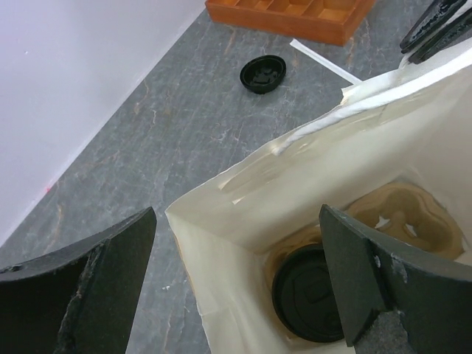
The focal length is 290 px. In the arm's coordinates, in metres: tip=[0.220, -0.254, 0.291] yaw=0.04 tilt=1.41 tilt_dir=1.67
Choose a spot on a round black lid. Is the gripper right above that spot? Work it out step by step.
Round black lid: pixel (304, 302)
Going straight down, the gripper lands at: (307, 292)
Gap right in the picture ≈ 0.010 m
Gap up in the picture ≈ -0.026 m
Picture right, in the arm's axes = (cos(yaw), sin(yaw)) = (cos(0.04), sin(0.04)) = (0.999, 0.040)
Picture up, in the arm's axes = (-sin(yaw), cos(yaw)) = (-0.040, 0.999)
Move = gap right * picture right + gap up * picture up = 0.010 * (0.999, 0.040) + (-0.026) * (-0.040, 0.999) = (0.011, -0.026) m
Target = tip + move = (0.220, -0.254) + (0.011, -0.026) = (0.231, -0.280) m
Distance to move = sqrt(0.011^2 + (-0.026)^2) = 0.028 m
Lined up (within 0.02 m)? 0.028 >= 0.02, so no
